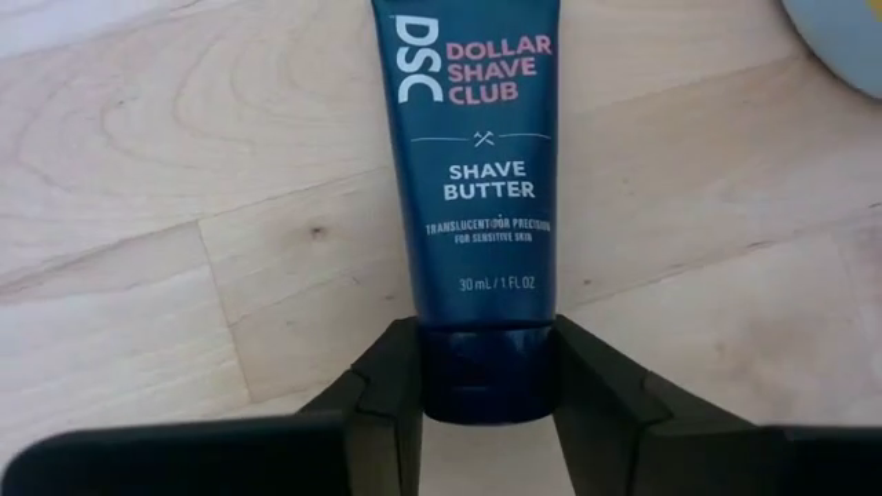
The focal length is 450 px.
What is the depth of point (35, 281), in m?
0.100
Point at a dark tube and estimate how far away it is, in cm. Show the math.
Location: (466, 48)
Edges: (403, 212), (554, 212)
Span in the image = 554 - 403 = 151 px
Physical span ~ 3.1 cm
Depth = focal length * physical span / span in the image = 450 * 3.1 / 151 = 9.2 cm
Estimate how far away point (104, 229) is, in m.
0.101
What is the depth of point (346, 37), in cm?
10.3
